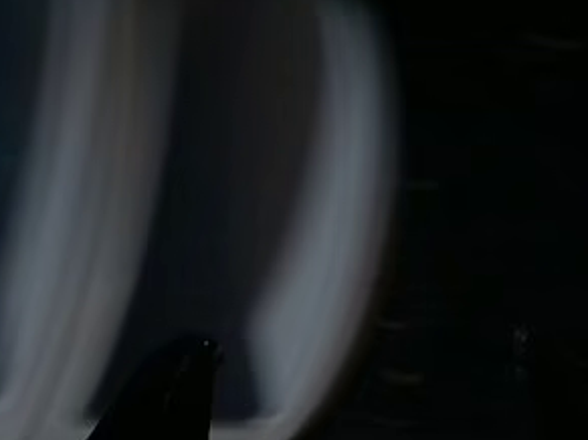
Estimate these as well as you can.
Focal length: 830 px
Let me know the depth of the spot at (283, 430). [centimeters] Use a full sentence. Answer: Measured from the camera, the spot at (283, 430) is 26.8 centimeters away.
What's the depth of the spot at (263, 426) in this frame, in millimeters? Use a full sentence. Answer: From where the picture was taken, the spot at (263, 426) is about 264 millimeters away.
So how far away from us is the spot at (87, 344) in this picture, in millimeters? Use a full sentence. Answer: Seen from the camera, the spot at (87, 344) lies at a depth of 214 millimeters.
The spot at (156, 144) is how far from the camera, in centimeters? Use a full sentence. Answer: The camera is separated from the spot at (156, 144) by 20.6 centimeters.
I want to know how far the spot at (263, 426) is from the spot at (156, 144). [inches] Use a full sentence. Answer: The actual distance between the spot at (263, 426) and the spot at (156, 144) is close to 4.2 inches.
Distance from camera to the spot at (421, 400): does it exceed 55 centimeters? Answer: nope
